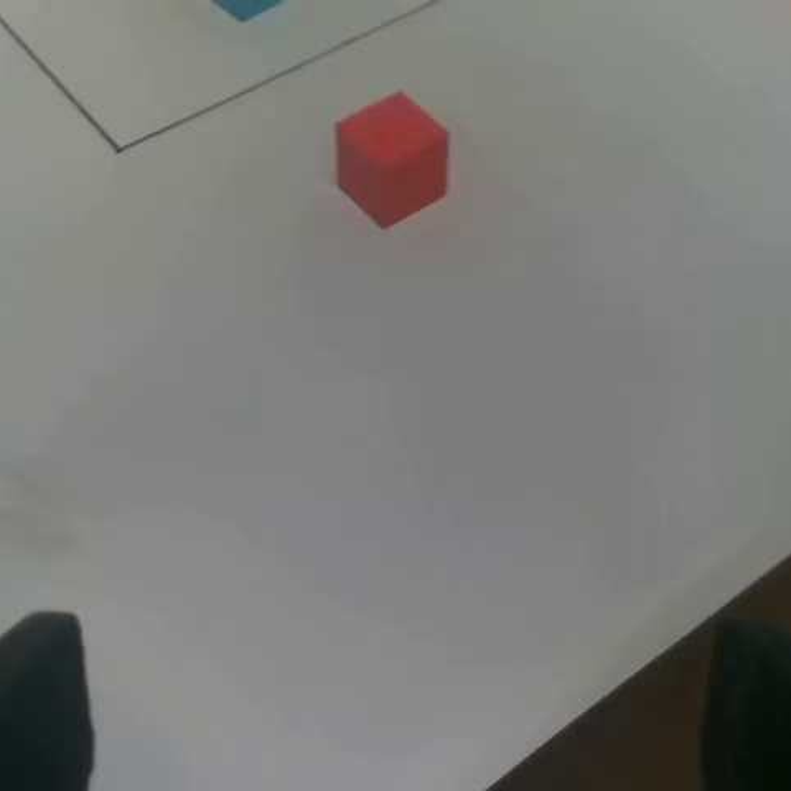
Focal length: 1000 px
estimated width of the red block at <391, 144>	58 mm
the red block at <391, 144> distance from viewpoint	460 mm
